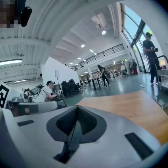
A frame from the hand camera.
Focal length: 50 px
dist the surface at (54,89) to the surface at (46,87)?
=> ~164.7 cm.
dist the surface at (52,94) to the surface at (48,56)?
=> ~183.1 cm.
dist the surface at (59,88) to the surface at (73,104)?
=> ~161.7 cm.
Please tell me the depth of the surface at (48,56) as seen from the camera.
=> ~178.3 cm.
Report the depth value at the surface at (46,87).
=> ~119.1 cm.
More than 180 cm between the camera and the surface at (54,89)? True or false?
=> True.
